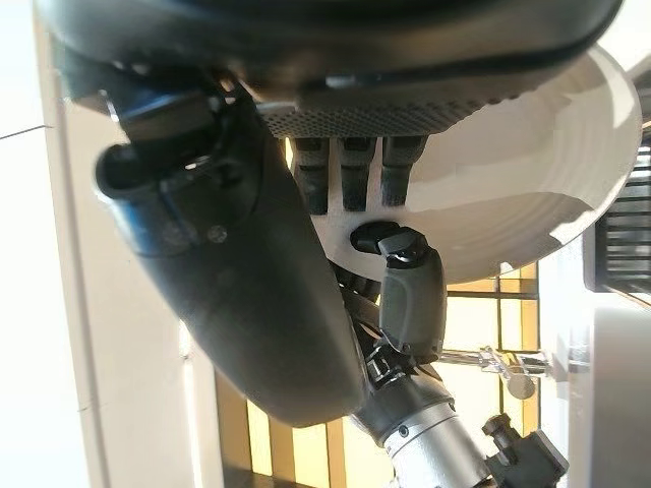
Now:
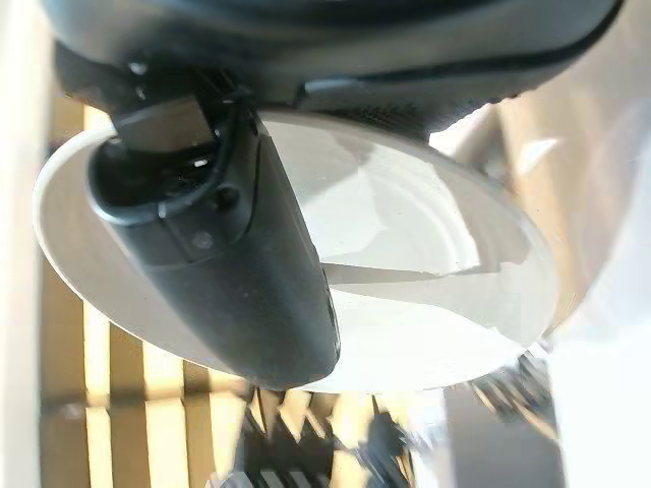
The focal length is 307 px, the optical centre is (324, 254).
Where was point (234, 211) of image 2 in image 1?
on the gripper
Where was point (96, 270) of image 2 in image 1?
hidden
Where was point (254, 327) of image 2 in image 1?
on the gripper
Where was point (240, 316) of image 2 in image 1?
on the gripper
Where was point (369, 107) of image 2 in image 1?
on the gripper
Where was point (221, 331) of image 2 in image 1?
on the gripper
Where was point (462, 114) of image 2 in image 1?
on the gripper
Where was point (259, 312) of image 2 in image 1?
on the gripper
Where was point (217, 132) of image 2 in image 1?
on the gripper
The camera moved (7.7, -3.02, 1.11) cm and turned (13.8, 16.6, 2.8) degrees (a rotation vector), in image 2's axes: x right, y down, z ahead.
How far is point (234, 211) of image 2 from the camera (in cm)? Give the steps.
Match in image 1: it moves with the camera, so can't triangulate
Depth by eye ≈ 5.2 cm
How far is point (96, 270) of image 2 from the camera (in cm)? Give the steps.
Match in image 1: hidden, so can't triangulate
Depth by eye ≈ 12.8 cm
